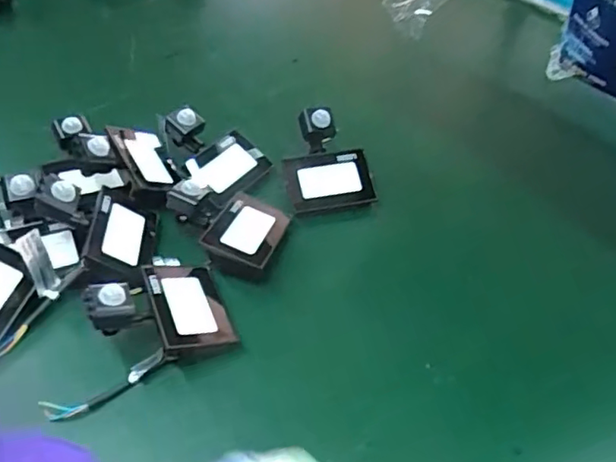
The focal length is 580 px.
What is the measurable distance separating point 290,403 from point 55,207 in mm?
321

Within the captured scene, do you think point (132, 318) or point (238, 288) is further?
point (238, 288)

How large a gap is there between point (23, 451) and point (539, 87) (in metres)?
0.940

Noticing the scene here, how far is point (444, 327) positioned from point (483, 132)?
0.445 m

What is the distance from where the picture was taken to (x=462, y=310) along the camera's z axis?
27.33 inches

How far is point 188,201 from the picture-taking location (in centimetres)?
64.9

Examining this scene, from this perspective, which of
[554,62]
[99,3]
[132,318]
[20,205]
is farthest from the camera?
[99,3]

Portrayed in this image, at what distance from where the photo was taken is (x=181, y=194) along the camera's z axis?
650 millimetres

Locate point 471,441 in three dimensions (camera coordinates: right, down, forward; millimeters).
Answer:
(189, 243, 677)

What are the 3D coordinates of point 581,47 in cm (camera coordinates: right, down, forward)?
(20.9, -14.0, 44.6)

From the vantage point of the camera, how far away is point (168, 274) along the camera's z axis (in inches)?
24.03

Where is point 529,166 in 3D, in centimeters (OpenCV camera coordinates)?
(35.1, -10.3, 92.9)

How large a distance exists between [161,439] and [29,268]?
216 millimetres

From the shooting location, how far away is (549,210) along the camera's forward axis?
0.875 metres

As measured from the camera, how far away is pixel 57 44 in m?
1.186

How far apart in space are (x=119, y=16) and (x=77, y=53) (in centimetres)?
14.2

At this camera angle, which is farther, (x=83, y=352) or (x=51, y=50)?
(x=51, y=50)

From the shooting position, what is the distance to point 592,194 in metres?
0.856

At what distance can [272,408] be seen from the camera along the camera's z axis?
63.4 cm

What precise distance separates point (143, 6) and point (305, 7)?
1.009 ft

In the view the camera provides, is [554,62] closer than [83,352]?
Yes

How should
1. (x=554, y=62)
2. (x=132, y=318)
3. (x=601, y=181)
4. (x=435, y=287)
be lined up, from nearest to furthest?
(x=554, y=62) < (x=132, y=318) < (x=435, y=287) < (x=601, y=181)

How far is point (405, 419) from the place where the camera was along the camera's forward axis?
66.1 centimetres
